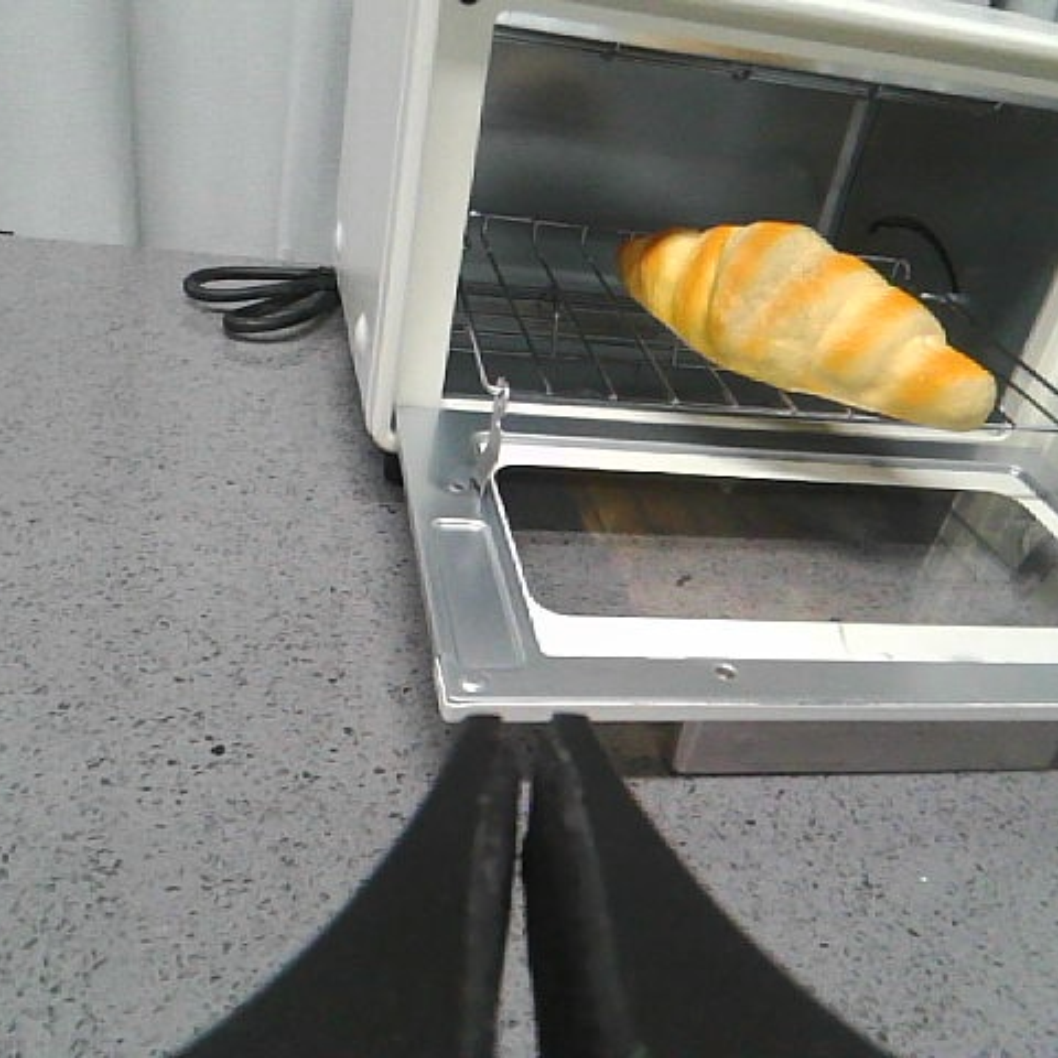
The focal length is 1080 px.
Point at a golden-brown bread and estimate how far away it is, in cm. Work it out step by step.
Position in the image: (785, 309)
Endpoints: (623, 246), (992, 378)
Size in the image = √((992 - 623)² + (378 - 246)²) = 392 px
True size ≈ 15.1 cm
Distance = focal length × true size / size in the image = 1080 × 15.1 / 392 = 41.6 cm
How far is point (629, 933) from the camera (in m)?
0.073
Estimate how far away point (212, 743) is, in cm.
30.2
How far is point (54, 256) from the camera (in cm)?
59.4
